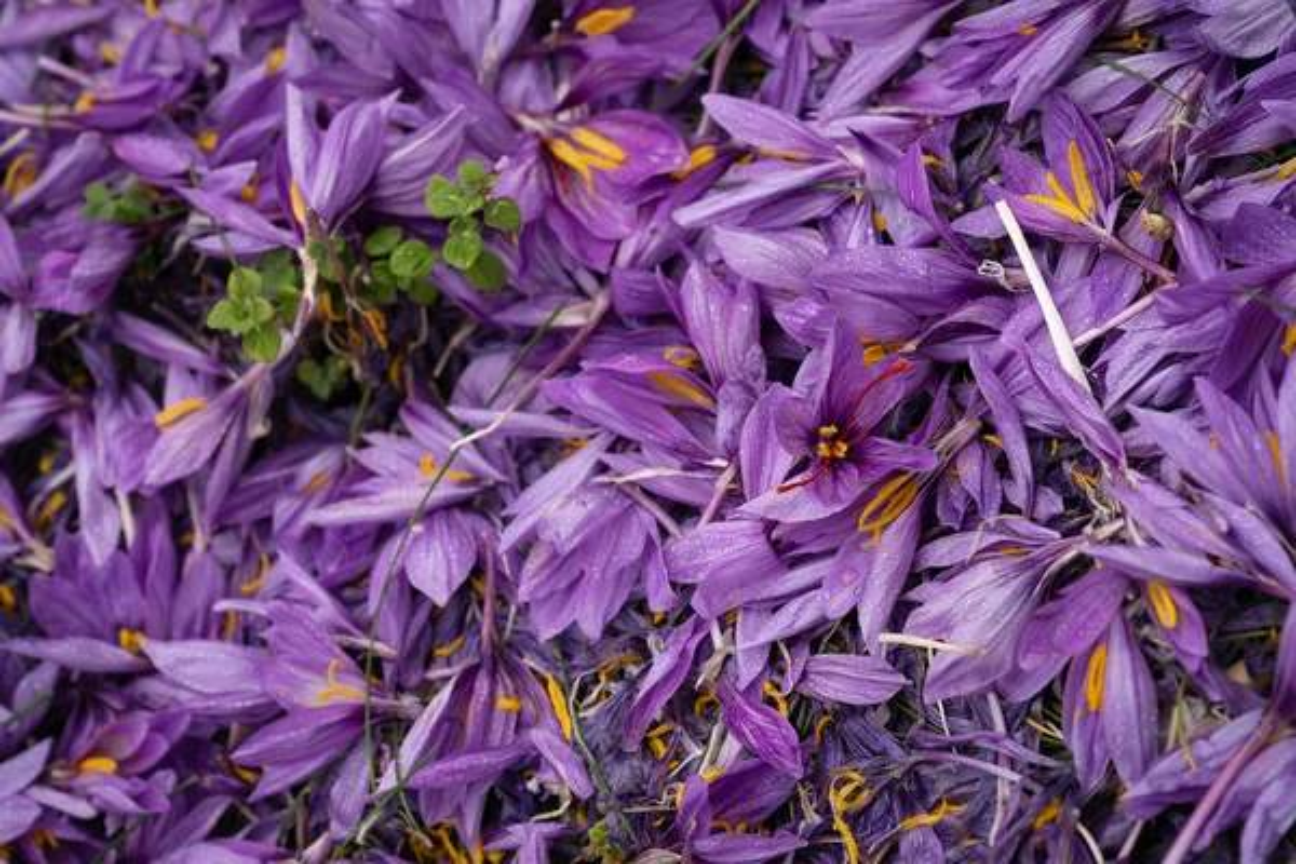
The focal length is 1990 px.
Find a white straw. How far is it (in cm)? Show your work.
Pixel: (1044, 299)
Opposite edges: (1001, 201), (1089, 394)
Apparent size = sqrt((1089 - 1001)**2 + (394 - 201)**2) = 212 px
Physical size ~ 4.5 cm
Depth = focal length * physical size / apparent size = 1990 * 4.5 / 212 = 42.2 cm
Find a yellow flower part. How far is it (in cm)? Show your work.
Pixel: (1061, 195)
Opposite edges: (1065, 214), (1078, 145)
Apparent size = sqrt((1078 - 1065)**2 + (214 - 145)**2) = 70 px
Physical size ~ 1.5 cm
Depth = focal length * physical size / apparent size = 1990 * 1.5 / 70 = 42.6 cm
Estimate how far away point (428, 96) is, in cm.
50.3
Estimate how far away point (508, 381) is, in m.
0.50
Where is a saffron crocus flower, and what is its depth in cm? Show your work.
Pixel: (839, 433)
Opposite edges: (791, 521), (895, 359)
Apparent size = sqrt((895 - 791)**2 + (521 - 359)**2) = 193 px
Physical size ~ 4.1 cm
Depth = focal length * physical size / apparent size = 1990 * 4.1 / 193 = 42.3 cm
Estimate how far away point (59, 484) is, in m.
0.53
